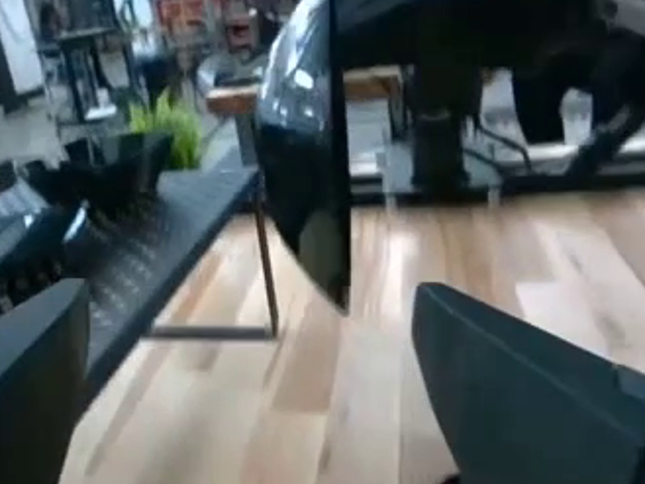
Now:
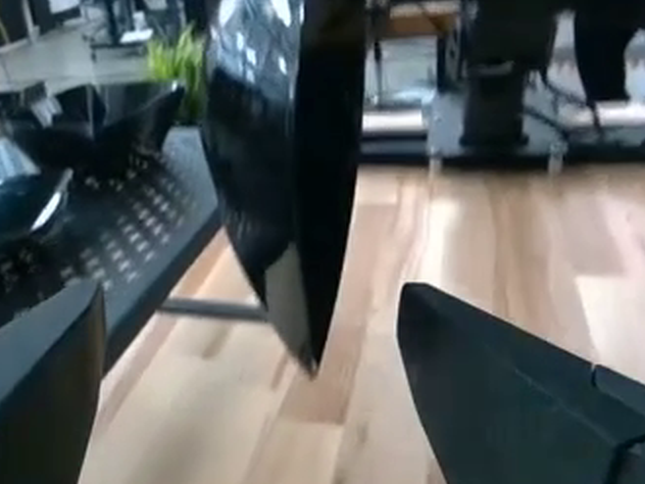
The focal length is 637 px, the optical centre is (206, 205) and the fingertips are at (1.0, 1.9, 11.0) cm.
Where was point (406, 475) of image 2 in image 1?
[382, 442]
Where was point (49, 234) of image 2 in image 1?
[66, 260]
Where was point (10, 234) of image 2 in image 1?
[48, 245]
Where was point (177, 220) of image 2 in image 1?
[169, 247]
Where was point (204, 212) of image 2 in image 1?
[195, 236]
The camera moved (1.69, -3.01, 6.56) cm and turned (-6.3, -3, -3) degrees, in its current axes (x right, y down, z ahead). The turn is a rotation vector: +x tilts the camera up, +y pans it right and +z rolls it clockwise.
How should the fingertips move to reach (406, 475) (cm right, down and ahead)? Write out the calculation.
In image 1: (382, 442)
Lens distortion: small
Without the rotation = (382, 442) rotated by (6.3, 3, 3) degrees = (401, 377)
Shift in y = 377 − 475 = -98 px
Pixels from centre = 377 − 205 = 172 px
Depth = (focal length × move down − pixels from centre × move ahead) / shift = (637 × (-3.01) − 172 × 6.56) / (-98) = (-1917.37 − 1128.32) / (-98) = -3045.69 / (-98) = 31.1 cm
Right of the camera ≈ 9.9 cm
Down from the camera ≈ 13.3 cm
From the fingertips = (right, down, depth) − fingertips = (9.9, 13.3, 31.1) − (1.0, 1.9, 11.0) = (8.9, 11.4, 20.1) cm
Between the fingers? no
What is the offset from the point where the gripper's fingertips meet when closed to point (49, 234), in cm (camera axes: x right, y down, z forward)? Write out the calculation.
In image 1: (66, 260)
Lens distortion: small
Without the rotation = (66, 260) rotated by (6.3, 3, 3) degrees = (100, 183)
Shift in x = 100 − 49 = 51 px
Pixels from centre = 100 − 206 = -106 px
Depth = (focal length × move right − pixels from centre × move ahead) / shift = (637 × 1.69 − (-106) × 6.56) / 51 = (1076.53 − (-695.36)) / 51 = 1771.89 / 51 = 34.7 cm
Right of the camera = (x − centre x) × depth / focal length = (49 − 206) × 34.7 / 637 = -8.6 cm
Down from the camera = (y − centre y) × depth / focal length = (234 − 205) × 34.7 / 637 = 1.6 cm
From the fingertips = (right, down, depth) − fingertips = (-8.6, 1.6, 34.7) − (1.0, 1.9, 11.0) = (-9.6, -0.3, 23.7) cm
Between the fingers? no
